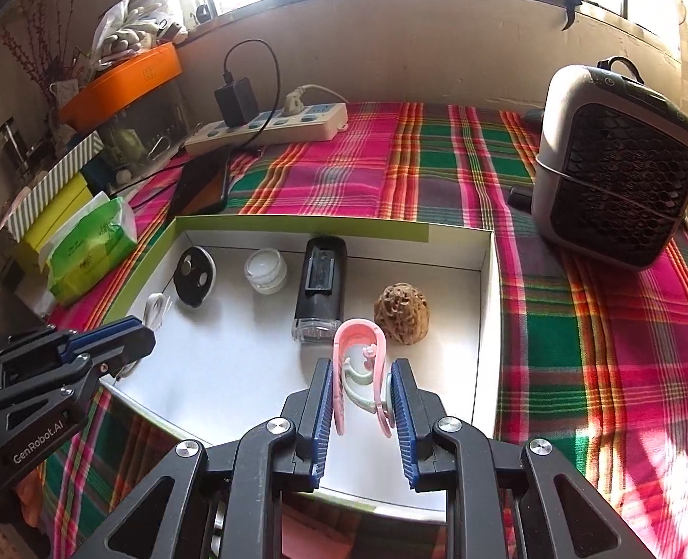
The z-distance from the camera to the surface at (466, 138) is 302 mm.
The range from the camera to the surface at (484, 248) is 163 mm.
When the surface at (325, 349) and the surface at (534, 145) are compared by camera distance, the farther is the surface at (534, 145).
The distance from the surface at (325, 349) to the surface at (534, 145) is 330 mm.
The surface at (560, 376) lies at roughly 128 mm from the camera.
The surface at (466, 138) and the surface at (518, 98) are 184 mm apart.
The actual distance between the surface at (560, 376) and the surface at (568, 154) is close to 128 mm.
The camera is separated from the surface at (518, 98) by 351 mm.
